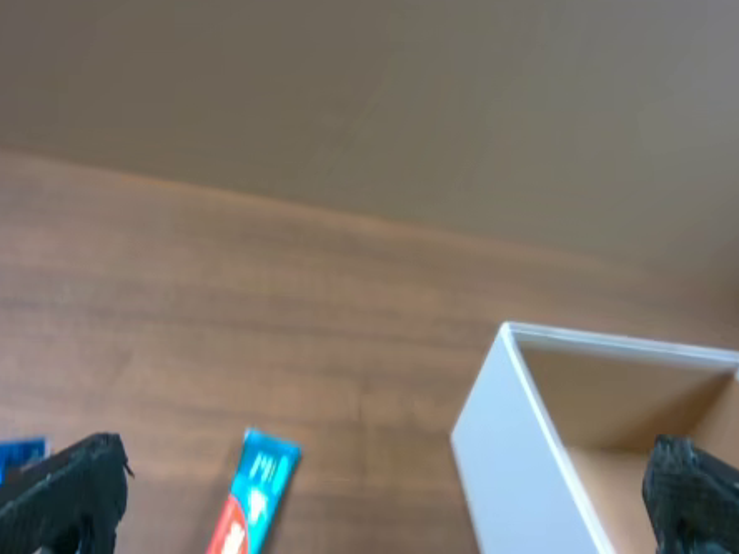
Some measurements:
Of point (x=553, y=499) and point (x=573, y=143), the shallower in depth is point (x=553, y=499).
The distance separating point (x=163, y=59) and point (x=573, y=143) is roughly 445 mm.
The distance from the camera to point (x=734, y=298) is 694 mm.
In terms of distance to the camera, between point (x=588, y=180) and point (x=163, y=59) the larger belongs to point (x=588, y=180).
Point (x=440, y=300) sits 528 mm from the camera.
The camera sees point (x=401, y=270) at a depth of 557 mm.
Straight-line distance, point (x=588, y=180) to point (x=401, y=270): 263 mm.
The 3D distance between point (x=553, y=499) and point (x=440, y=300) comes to 298 mm.
